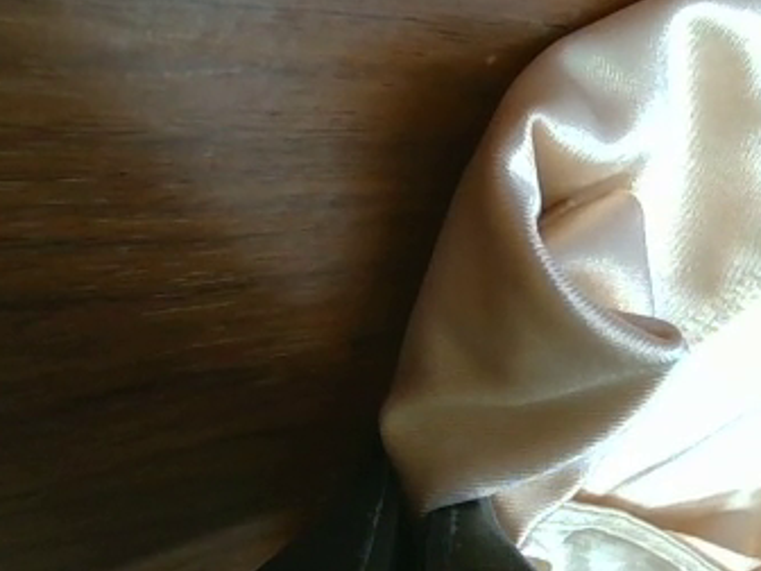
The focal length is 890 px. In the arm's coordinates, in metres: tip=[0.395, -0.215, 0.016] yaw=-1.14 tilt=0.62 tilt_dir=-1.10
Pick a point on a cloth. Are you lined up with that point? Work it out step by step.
Cloth: pixel (755, 177)
Spot straight below the gripper: (405, 441)
Gap right in the image: about 0.060 m
Gap up in the image: about 0.037 m
Image right, in the arm's axes = (cos(yaw), sin(yaw)) = (cos(-1.14), sin(-1.14)) = (0.418, -0.909)
Image up, in the arm's axes = (-sin(yaw), cos(yaw)) = (0.909, 0.418)
Move = gap right * image right + gap up * image up = 0.060 * (0.418, -0.909) + 0.037 * (0.909, 0.418) = (0.059, -0.039) m
Goal = tip + move = (0.395, -0.215) + (0.059, -0.039) = (0.454, -0.254) m
Distance to move = sqrt(0.059^2 + (-0.039)^2) = 0.071 m
Lined up (within 0.02 m)? 0.071 >= 0.02, so no
